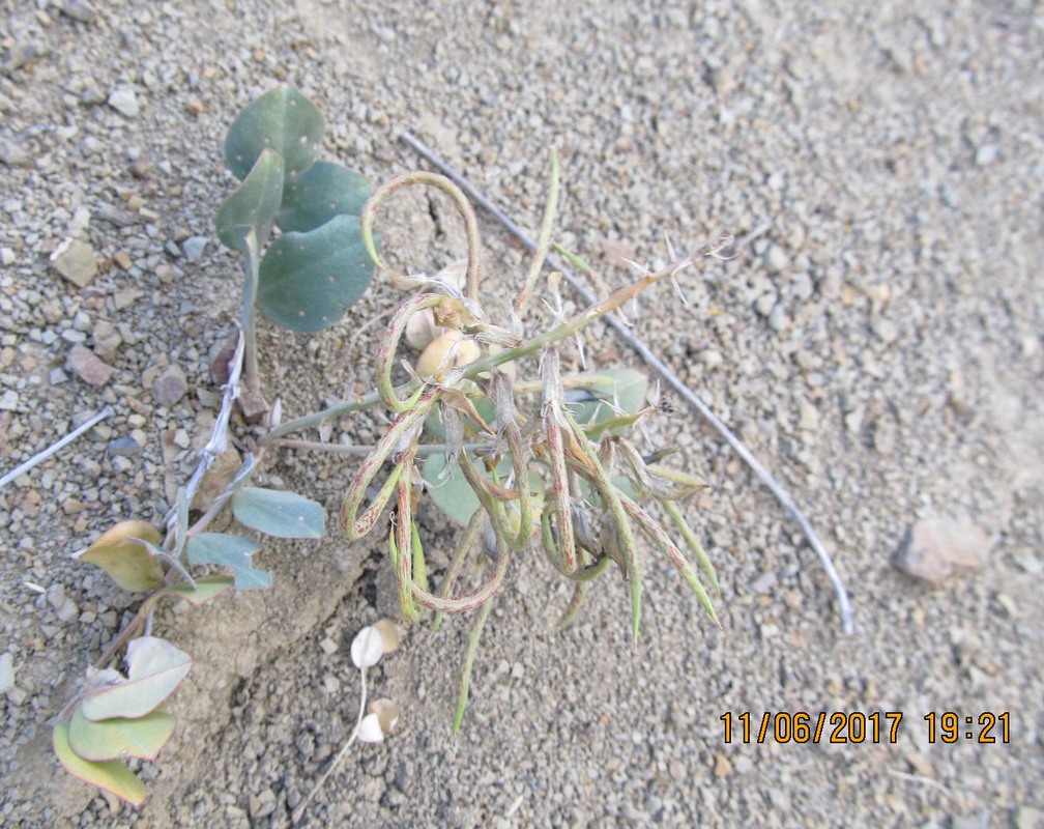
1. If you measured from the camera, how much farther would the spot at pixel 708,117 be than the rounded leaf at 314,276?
3.0 inches
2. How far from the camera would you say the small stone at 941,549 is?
12.3 inches
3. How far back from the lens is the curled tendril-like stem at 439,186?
9.3 inches
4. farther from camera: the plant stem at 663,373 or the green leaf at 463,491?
The plant stem
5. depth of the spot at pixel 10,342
10.2 inches
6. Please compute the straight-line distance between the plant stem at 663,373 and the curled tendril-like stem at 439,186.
3.6 inches
